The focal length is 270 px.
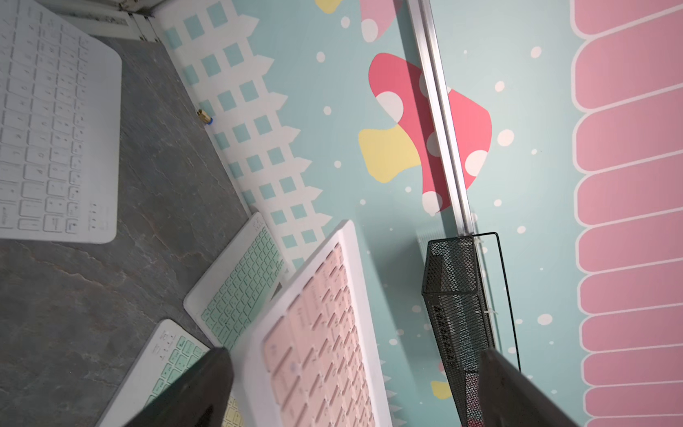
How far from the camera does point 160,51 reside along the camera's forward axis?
454 millimetres

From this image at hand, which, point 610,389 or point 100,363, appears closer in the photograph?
point 100,363

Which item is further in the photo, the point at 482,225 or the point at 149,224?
the point at 482,225

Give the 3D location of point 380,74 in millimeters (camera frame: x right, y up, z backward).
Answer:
(67, 222, -462)

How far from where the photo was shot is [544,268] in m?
0.56

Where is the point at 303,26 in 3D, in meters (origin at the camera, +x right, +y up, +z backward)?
(-0.061, 0.289, -0.452)

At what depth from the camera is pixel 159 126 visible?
1.396 feet

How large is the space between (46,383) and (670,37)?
0.85m

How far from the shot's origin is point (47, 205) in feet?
0.93

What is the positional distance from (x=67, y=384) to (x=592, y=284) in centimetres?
83.5

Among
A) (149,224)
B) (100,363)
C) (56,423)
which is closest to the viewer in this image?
(56,423)

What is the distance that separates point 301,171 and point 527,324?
0.61 metres

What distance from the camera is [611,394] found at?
2.129 ft

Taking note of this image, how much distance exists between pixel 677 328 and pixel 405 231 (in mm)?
608

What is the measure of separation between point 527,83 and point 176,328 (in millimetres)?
632

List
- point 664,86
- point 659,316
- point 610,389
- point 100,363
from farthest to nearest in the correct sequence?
point 610,389
point 659,316
point 664,86
point 100,363

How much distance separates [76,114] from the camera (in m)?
0.32

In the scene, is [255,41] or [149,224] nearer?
[149,224]

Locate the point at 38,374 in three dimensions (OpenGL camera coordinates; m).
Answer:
(-0.268, -0.134, -0.256)

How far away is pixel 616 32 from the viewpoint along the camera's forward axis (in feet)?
1.27

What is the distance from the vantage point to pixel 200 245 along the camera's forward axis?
17.65 inches

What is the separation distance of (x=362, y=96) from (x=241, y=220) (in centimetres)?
32.3

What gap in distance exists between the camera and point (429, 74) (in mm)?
420
